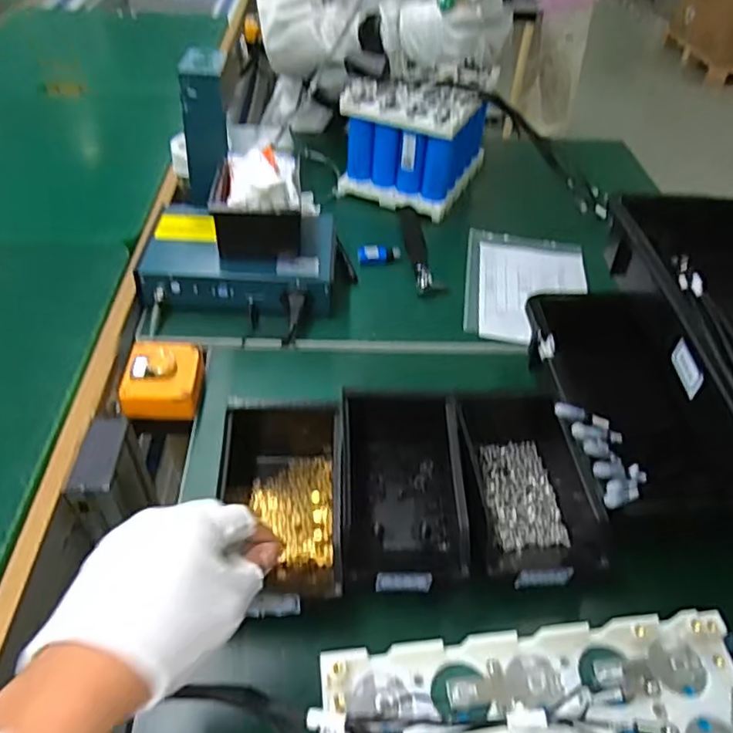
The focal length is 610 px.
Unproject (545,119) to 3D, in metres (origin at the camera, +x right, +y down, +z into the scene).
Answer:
(0.771, -1.063, 2.638)

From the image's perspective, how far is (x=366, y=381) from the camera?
0.682 meters

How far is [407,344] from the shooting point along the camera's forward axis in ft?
2.386

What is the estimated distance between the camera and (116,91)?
165.2 cm

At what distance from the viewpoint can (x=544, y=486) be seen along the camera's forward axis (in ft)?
1.951

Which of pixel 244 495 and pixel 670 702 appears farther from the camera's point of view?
pixel 244 495

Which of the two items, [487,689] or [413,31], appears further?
[413,31]

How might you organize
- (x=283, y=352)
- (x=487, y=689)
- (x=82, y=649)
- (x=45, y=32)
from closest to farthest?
(x=82, y=649) < (x=487, y=689) < (x=283, y=352) < (x=45, y=32)

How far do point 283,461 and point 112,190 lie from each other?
56.17 inches

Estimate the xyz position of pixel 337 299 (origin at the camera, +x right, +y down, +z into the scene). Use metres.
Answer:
(-0.037, -0.086, 0.787)

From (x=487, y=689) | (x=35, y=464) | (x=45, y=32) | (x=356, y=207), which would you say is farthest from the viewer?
(x=45, y=32)

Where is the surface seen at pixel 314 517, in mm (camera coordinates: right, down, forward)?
(-47, 137, 559)

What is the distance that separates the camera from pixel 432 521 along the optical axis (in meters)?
0.562

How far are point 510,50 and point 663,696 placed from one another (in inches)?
80.03

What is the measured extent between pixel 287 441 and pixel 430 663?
0.306 m

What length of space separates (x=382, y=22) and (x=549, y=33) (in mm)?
1940

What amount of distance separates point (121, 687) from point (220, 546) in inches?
3.30

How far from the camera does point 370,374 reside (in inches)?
27.12

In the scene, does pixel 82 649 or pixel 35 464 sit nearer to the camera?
pixel 82 649

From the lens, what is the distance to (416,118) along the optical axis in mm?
865

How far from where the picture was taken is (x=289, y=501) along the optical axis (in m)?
0.568

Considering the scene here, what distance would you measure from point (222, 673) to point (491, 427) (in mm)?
340

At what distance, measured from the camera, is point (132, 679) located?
10.04 inches
